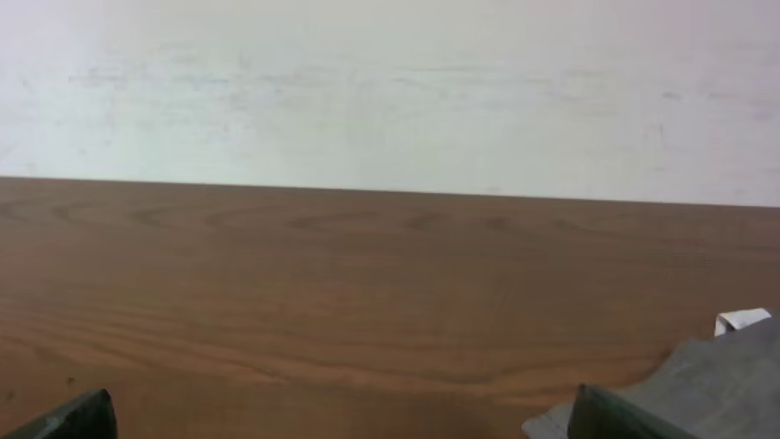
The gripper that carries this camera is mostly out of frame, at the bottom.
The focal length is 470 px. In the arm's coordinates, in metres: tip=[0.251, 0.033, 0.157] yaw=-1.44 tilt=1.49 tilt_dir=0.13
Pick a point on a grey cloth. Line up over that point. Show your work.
Grey cloth: pixel (722, 391)
Where the gripper would land: below the image
Gap right in the image ≈ 0.250 m
Gap up in the image ≈ 0.160 m
Image right, in the arm's axes = (cos(yaw), sin(yaw)) = (cos(-1.44), sin(-1.44)) = (0.130, -0.991)
Image up, in the arm's axes = (-sin(yaw), cos(yaw)) = (0.991, 0.130)
Move = gap right × image right + gap up × image up = 0.250 × (0.130, -0.991) + 0.160 × (0.991, 0.130) = (0.191, -0.227) m
Target = tip + move = (0.251, 0.033) + (0.191, -0.227) = (0.442, -0.194) m
Distance to move = √(0.191² + (-0.227)²) = 0.297 m
Already lined up (within 0.02 m)? 0.297 ≥ 0.02, so no
